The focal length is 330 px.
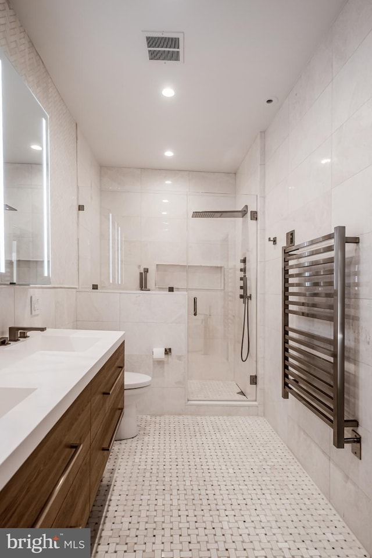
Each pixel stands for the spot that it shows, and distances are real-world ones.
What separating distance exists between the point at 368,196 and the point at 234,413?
226 centimetres

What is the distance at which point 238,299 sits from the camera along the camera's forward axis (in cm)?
314

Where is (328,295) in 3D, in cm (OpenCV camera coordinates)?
(70, 8, 165)

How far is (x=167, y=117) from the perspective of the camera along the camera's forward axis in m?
2.80

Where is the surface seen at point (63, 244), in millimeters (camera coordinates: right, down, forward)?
(-964, -275, 2625)

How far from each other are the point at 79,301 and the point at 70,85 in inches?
67.6

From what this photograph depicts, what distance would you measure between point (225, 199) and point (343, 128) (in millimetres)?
1625

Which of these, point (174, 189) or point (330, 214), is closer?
point (330, 214)

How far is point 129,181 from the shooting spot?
12.8 ft

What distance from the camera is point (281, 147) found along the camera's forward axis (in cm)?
259

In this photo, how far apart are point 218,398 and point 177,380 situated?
1.40ft

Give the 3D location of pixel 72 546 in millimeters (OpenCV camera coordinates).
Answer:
(-305, 718, 895)

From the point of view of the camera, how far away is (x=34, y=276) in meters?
1.83

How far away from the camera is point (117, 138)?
126 inches

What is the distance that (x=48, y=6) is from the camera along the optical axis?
67.7 inches

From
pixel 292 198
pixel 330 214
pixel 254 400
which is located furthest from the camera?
pixel 254 400

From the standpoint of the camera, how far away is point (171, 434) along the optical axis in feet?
8.56

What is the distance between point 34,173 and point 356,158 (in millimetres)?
1646

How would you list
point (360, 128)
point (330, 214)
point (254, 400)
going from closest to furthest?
1. point (360, 128)
2. point (330, 214)
3. point (254, 400)

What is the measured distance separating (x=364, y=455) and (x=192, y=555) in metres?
0.85

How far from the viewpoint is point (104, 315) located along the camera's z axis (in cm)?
305

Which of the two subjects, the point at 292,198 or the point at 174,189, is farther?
the point at 174,189

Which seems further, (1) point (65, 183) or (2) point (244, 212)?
(2) point (244, 212)
